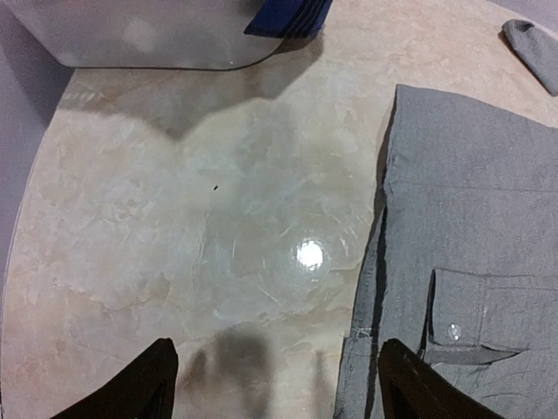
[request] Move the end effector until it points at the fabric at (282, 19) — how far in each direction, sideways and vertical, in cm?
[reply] 0 cm to the right and 13 cm up should do it.
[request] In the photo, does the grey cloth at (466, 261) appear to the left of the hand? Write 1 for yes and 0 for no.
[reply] 0
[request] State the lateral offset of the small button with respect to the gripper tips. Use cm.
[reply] 13 cm to the right, more or less.
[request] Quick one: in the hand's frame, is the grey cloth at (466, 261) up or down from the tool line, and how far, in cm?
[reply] The up/down move of the end effector in its own frame that lines it up with the grey cloth at (466, 261) is 4 cm down.
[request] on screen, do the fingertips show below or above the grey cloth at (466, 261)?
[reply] In the image, the fingertips are below the grey cloth at (466, 261).
